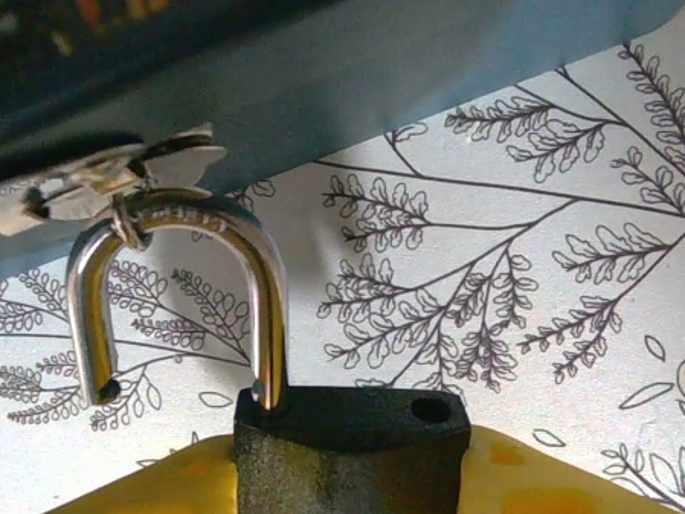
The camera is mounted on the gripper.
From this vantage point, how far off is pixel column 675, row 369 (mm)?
101 mm

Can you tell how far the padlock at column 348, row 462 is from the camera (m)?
0.077 m

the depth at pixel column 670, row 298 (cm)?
10.1 cm

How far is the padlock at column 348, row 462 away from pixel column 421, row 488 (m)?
0.012 m

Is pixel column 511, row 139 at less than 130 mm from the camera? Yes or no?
yes

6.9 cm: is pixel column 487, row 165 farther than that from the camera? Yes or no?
yes

